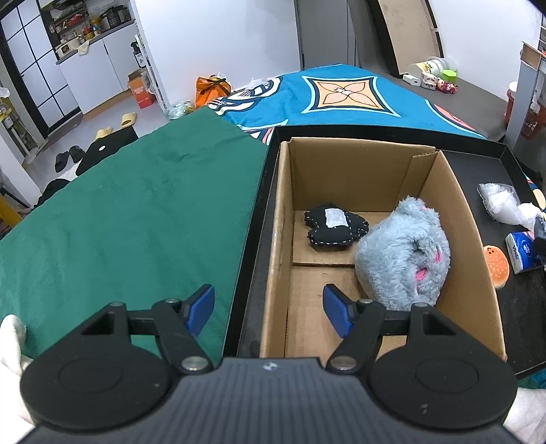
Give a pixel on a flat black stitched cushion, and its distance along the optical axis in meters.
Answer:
(336, 227), 0.240 meters

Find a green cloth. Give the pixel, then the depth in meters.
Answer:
(130, 219), 0.345 meters

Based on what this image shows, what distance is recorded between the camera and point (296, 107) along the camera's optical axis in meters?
0.454

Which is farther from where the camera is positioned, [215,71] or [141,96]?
[141,96]

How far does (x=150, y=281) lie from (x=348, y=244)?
228 millimetres

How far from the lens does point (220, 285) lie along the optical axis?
263mm

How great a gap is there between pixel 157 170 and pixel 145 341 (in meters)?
0.290

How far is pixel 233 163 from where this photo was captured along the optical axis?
380mm

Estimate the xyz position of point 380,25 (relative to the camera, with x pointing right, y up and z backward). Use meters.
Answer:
(0.326, 0.594, -0.513)

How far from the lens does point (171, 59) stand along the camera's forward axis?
108.1 centimetres

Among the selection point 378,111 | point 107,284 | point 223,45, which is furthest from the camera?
point 223,45

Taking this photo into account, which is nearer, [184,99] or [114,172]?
[114,172]

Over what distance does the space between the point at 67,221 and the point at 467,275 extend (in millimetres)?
580

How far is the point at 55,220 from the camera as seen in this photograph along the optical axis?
382mm

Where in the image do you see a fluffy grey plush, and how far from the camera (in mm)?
(404, 256), 170 mm

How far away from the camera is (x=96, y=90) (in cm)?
175.7

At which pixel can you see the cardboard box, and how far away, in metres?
[478,260], 0.132 metres

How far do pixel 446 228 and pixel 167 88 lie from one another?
57.64 inches

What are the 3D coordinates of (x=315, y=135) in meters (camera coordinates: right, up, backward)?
(0.069, 0.138, -0.359)

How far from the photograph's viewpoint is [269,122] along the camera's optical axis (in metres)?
0.438

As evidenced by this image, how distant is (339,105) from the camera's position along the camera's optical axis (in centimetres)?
44.6
